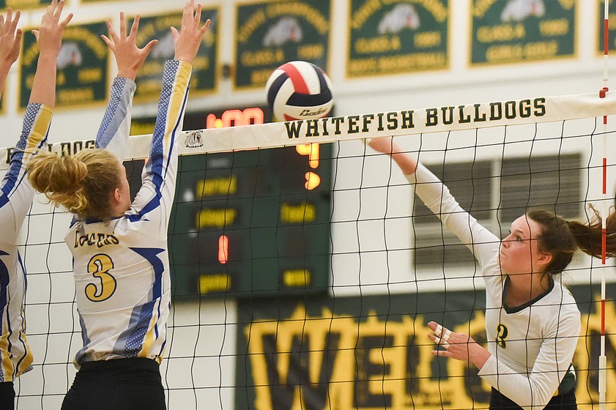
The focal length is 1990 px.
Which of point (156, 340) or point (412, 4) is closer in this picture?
point (156, 340)

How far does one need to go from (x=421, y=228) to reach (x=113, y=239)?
26.3 feet

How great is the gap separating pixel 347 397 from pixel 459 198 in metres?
1.69

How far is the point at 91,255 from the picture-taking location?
695 cm

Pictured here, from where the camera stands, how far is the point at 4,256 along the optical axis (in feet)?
25.3

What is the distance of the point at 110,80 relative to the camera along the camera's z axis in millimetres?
17342

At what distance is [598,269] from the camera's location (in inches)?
529

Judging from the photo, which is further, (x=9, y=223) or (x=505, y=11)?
(x=505, y=11)

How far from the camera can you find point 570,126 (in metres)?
14.2

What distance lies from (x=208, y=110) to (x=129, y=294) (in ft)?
29.0

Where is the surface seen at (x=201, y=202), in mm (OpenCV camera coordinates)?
(-707, -17, 13254)

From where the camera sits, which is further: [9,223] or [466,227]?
[466,227]

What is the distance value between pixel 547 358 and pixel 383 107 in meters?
7.33

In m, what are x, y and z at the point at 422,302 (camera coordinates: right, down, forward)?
(0.82, 0.70, 14.13)

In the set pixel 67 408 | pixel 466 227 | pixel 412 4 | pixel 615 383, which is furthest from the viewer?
pixel 412 4

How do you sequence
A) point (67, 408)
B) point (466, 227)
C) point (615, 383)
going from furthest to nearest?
point (615, 383) > point (466, 227) > point (67, 408)

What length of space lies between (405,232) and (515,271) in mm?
6173

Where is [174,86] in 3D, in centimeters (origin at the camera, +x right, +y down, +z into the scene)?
(-51, -45, 761)

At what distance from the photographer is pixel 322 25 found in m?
16.1

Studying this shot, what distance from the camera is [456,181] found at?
14.2m

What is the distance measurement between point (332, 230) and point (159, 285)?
818cm

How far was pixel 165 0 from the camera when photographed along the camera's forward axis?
56.8 feet

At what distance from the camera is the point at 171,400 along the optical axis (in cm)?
1591
